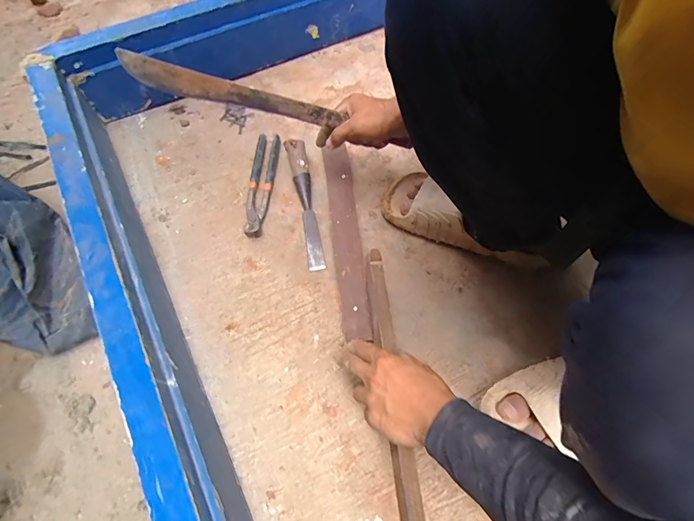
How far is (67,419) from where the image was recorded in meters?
0.523

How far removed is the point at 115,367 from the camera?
1.387ft

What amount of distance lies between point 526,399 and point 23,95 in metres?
1.075

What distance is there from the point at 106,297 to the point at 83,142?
288mm

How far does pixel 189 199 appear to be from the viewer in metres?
0.696

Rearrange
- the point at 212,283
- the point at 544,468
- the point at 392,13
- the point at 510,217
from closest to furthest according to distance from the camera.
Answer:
the point at 544,468, the point at 392,13, the point at 510,217, the point at 212,283

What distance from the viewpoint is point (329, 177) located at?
697 mm

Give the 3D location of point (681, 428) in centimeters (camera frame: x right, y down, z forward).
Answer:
(14.1, 7.1, 16.0)

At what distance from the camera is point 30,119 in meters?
0.752

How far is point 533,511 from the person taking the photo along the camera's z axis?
261 mm

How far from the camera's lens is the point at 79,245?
0.490 m

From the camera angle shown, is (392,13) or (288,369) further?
(288,369)

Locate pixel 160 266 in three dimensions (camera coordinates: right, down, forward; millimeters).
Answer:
(-313, 10, 637)

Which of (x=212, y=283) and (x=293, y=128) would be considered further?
(x=293, y=128)

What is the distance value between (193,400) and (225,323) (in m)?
0.119

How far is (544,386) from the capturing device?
0.498m

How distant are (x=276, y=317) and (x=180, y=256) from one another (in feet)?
0.661

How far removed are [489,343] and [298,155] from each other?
1.504 ft

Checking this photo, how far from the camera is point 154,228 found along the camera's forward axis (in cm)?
66.7

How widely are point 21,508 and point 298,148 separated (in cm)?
65.4

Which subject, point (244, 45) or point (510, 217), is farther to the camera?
point (244, 45)

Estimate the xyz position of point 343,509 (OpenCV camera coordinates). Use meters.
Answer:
(-0.005, 0.319, 0.482)

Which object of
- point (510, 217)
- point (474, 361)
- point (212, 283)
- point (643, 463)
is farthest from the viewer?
point (212, 283)
